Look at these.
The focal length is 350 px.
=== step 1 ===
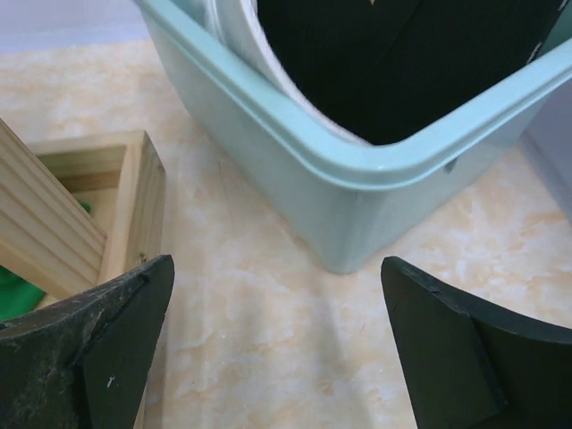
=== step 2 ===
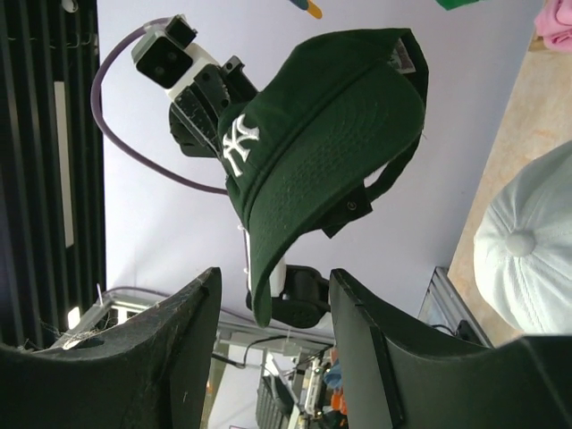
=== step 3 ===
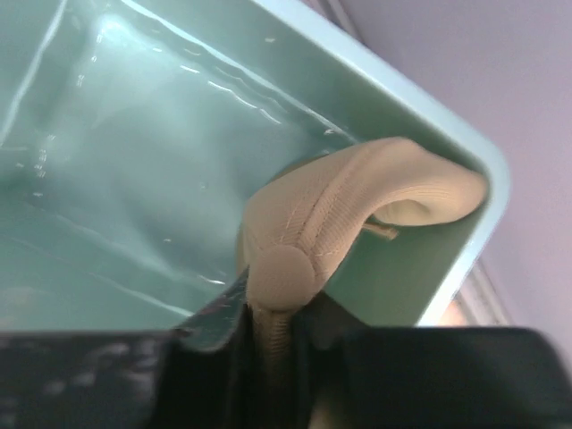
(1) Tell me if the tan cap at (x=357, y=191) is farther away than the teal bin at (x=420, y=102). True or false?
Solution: false
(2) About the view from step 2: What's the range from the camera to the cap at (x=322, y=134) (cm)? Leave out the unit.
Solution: 17
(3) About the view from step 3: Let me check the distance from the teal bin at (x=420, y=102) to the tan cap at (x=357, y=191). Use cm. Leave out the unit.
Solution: 9
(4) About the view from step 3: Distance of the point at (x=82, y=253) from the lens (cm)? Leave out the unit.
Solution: 27
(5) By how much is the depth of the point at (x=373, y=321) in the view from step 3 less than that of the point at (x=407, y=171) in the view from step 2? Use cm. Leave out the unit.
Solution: 62
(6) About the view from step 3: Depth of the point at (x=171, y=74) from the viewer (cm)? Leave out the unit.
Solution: 27
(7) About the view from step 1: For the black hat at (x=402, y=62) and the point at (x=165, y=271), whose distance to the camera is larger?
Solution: black hat at (x=402, y=62)
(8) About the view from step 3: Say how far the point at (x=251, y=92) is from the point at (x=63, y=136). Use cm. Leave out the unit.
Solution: 15
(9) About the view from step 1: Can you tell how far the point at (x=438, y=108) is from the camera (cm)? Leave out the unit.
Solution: 20
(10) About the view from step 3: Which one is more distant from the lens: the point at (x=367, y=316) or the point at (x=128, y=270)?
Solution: point at (x=128, y=270)
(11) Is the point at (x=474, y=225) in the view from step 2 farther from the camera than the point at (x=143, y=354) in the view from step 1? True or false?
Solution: true
